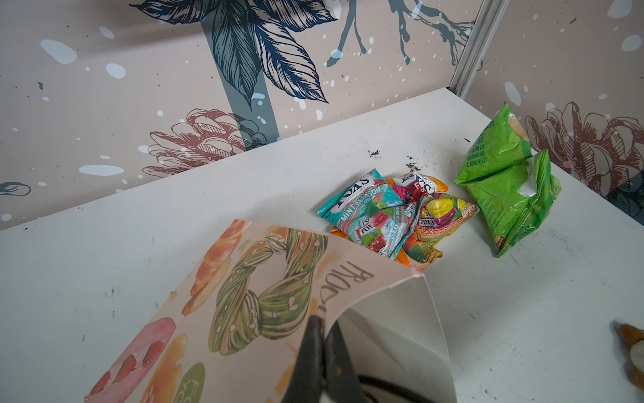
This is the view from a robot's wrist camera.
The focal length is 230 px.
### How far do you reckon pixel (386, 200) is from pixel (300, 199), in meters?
0.170m

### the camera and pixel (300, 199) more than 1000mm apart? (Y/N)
N

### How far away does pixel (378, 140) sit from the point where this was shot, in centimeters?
55.4cm

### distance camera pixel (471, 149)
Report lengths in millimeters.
411mm

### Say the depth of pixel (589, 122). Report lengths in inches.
18.4in

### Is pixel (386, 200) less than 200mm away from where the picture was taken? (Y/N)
N

